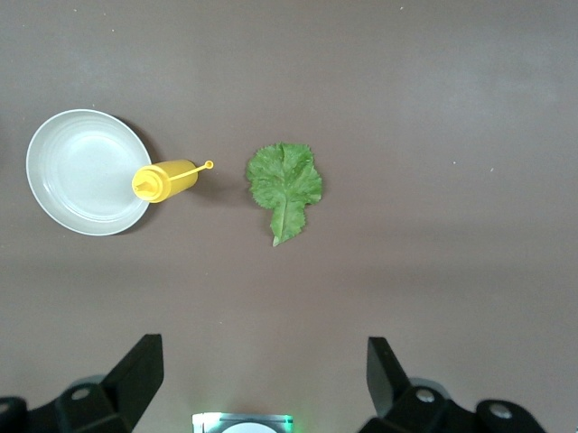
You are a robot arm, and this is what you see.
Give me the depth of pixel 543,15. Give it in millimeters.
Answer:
approximately 519 mm
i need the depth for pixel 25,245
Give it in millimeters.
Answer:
approximately 597 mm
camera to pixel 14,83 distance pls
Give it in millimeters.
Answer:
approximately 538 mm
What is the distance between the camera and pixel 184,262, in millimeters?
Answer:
approximately 605 mm
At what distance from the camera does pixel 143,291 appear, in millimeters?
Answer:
approximately 617 mm
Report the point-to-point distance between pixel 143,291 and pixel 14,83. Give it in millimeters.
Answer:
approximately 387 mm
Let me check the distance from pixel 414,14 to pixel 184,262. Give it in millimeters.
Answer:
approximately 537 mm
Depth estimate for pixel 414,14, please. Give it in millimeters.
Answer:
approximately 517 mm
